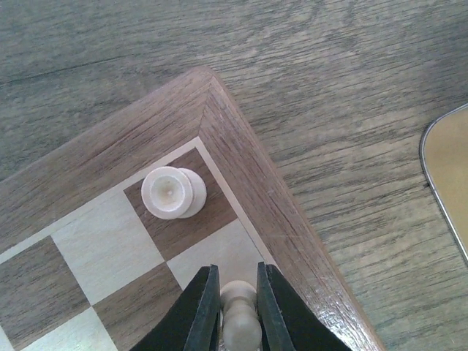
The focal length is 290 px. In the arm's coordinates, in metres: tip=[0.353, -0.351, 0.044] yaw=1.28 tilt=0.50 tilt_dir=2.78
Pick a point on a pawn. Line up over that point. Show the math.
Pawn: at (241, 325)
Spot straight below the gripper: (238, 282)
Gap right in the image ~ 0.000 m
Gap up in the image ~ -0.005 m
Image right, in the arm's axes = (cos(yaw), sin(yaw)) = (cos(1.28), sin(1.28)) = (0.287, 0.958)
Image up, in the arm's axes = (-sin(yaw), cos(yaw)) = (-0.958, 0.287)
Move = gap right * image right + gap up * image up = 0.000 * (0.287, 0.958) + (-0.005) * (-0.958, 0.287) = (0.005, -0.001) m
Goal = tip + move = (0.353, -0.351) + (0.005, -0.001) = (0.358, -0.352) m
Length of the move = sqrt(0.005**2 + (-0.001)**2) = 0.005 m
Lined up before moving (within 0.02 m)? 0.005 < 0.02, so yes
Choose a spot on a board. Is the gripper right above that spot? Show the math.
Board: at (95, 270)
Spot straight below the gripper: (238, 282)
Gap right in the image ~ -0.052 m
Gap up in the image ~ 0.003 m
Image right, in the arm's axes = (cos(yaw), sin(yaw)) = (cos(1.28), sin(1.28)) = (0.287, 0.958)
Image up, in the arm's axes = (-sin(yaw), cos(yaw)) = (-0.958, 0.287)
Move = gap right * image right + gap up * image up = -0.052 * (0.287, 0.958) + 0.003 * (-0.958, 0.287) = (-0.018, -0.049) m
Goal = tip + move = (0.353, -0.351) + (-0.018, -0.049) = (0.335, -0.400) m
Length of the move = sqrt((-0.018)**2 + (-0.049)**2) = 0.052 m
Lined up (within 0.02 m)? 0.052 >= 0.02, so no
